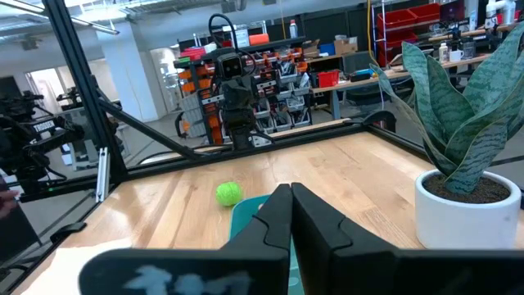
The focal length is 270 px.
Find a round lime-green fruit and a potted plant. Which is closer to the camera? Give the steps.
Round lime-green fruit: at (228, 189), depth ≈ 49.8 cm
Potted plant: at (468, 121), depth ≈ 24.9 cm
Compare the depths: 24.9 < 49.8
Closer to the camera: potted plant
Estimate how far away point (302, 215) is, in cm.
8.0
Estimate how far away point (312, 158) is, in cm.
65.4
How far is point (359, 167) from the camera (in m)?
0.555
